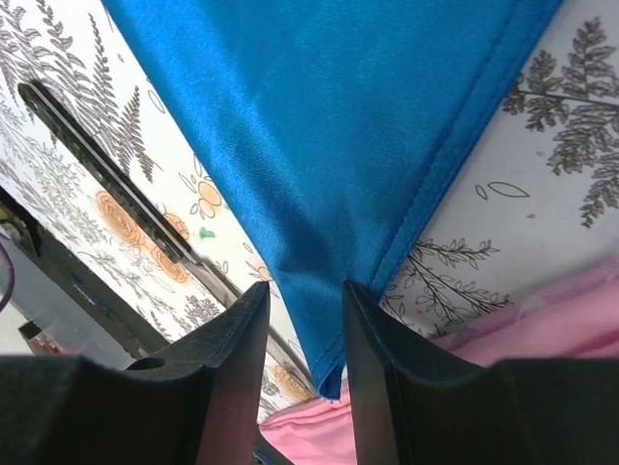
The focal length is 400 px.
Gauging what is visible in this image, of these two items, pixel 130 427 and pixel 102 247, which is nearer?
pixel 130 427

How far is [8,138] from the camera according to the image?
0.862 ft

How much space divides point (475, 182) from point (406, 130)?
22mm

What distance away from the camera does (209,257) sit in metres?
0.20

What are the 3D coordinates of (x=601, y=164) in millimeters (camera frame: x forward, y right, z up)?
(82, 61, 14)

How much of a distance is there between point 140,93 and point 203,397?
135 millimetres

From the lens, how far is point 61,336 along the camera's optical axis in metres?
0.63

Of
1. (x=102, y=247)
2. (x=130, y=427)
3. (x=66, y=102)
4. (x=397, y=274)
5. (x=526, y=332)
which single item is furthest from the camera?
(x=102, y=247)

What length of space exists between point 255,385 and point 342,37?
96 mm

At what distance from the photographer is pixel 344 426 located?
7.82 inches

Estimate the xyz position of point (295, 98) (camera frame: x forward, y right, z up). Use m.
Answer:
(0.116, -0.004, 0.039)

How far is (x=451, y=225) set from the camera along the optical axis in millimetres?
111

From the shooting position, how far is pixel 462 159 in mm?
97

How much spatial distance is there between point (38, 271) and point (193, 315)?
306 millimetres

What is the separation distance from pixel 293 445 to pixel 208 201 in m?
0.19

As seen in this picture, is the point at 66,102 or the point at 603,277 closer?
the point at 603,277

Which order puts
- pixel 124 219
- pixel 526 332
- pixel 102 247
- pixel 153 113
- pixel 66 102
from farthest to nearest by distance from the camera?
pixel 102 247 > pixel 124 219 > pixel 66 102 > pixel 153 113 > pixel 526 332

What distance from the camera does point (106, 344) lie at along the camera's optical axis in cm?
46.8

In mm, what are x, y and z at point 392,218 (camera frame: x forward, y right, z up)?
(119, 25, 4)

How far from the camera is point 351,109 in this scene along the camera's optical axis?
0.11m

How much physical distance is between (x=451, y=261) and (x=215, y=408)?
3.16 inches

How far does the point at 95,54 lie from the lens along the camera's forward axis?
15.8cm

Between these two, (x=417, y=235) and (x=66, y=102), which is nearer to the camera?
(x=417, y=235)
